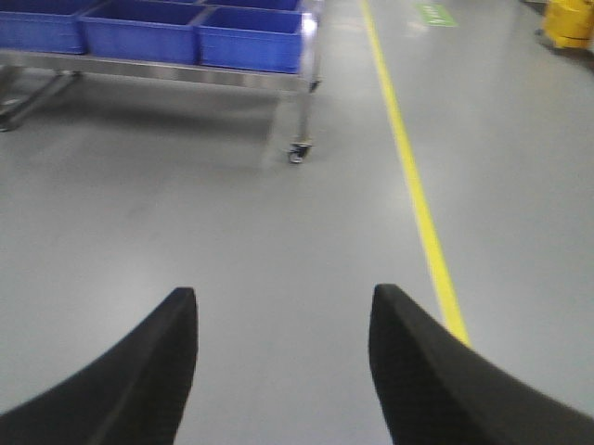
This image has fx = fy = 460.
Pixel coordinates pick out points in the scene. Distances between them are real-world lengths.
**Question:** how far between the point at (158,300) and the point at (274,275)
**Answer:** 1.2 feet

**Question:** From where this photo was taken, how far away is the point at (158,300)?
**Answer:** 4.6 feet

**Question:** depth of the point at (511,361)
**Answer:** 4.2 feet

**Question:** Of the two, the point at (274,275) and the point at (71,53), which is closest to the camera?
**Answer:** the point at (274,275)

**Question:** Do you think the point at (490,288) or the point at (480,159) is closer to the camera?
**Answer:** the point at (490,288)

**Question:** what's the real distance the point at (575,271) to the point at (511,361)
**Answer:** 1.7 feet

